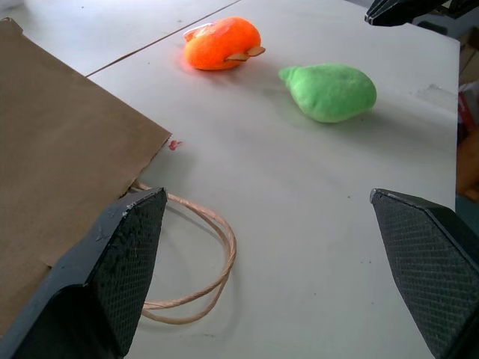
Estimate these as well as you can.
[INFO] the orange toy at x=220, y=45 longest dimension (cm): 9.1
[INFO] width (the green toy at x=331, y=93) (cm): 8.9
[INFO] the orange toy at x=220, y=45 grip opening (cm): 5.3
